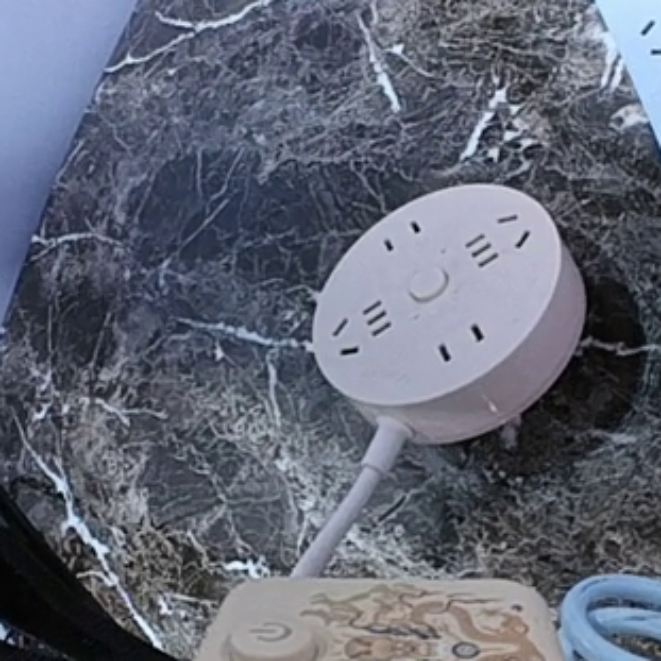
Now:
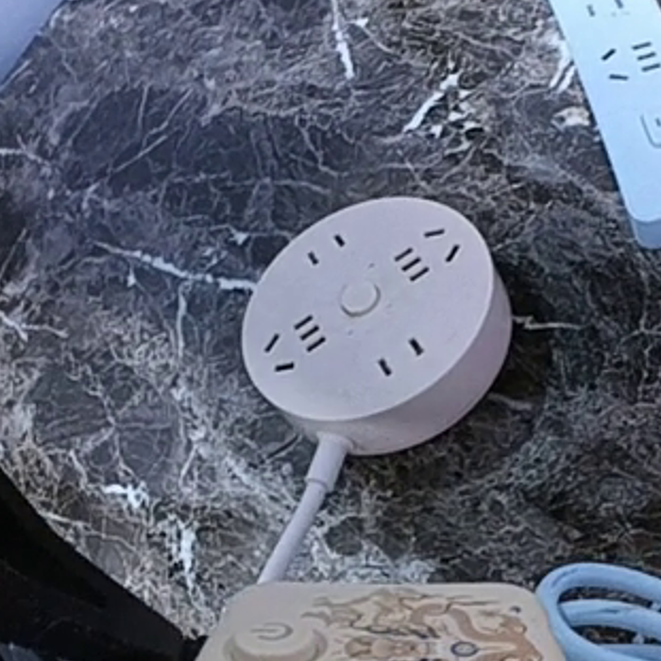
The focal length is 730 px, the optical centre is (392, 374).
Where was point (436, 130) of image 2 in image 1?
[494, 154]
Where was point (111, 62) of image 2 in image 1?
[161, 131]
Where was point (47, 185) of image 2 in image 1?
[123, 266]
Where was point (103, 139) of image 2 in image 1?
[167, 211]
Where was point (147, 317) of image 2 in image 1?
[241, 390]
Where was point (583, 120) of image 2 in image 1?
[641, 116]
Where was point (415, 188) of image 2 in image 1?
hidden
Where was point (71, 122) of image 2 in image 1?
[133, 198]
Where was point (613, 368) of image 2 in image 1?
out of view
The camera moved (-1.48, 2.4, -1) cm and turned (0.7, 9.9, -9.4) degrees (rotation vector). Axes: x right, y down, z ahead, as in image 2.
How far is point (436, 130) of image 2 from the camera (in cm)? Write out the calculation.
Match in image 1: (494, 154)
Lens distortion: too large to triangulate
Estimated depth ≈ 32.4 cm
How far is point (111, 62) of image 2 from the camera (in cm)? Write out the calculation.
Match in image 1: (161, 131)
Lens distortion: too large to triangulate
Estimated depth ≈ 46.0 cm
